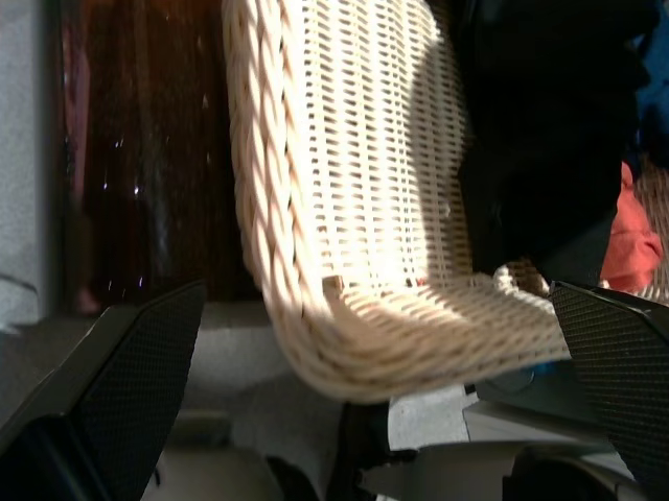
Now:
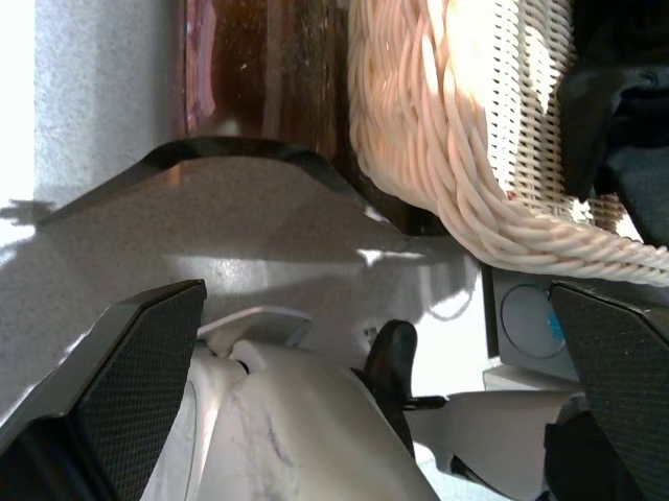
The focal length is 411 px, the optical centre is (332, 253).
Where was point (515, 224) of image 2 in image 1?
[365, 370]
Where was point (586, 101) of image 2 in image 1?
[482, 182]
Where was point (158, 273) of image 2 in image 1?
hidden
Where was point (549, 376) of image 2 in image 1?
[521, 409]
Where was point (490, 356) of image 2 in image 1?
[468, 393]
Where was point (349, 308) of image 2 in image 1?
hidden
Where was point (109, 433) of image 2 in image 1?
on the gripper
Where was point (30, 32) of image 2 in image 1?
out of view
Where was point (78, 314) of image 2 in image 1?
hidden
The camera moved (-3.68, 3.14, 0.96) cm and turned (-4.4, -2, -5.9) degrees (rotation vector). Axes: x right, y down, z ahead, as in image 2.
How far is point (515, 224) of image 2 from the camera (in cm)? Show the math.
Same point in image 1: (365, 370)
Lens distortion: small
Corrected for the turn = (365, 370) rotated by (4.4, 2, 5.9) degrees = (368, 340)
Shift in x = 368 - 515 = -147 px
Pixels from centre = 368 - 332 = 36 px
Depth = (focal length · move right - pixels from centre · move ahead) / shift = (411 · (-3.68) - 36 · 0.96) / (-147) = (-1512.48 - 34.56) / (-147) = -1547.04 / (-147) = 10.5 cm
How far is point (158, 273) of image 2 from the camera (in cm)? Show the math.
Same point in image 1: hidden, so can't triangulate
Depth by eye ≈ 44.9 cm
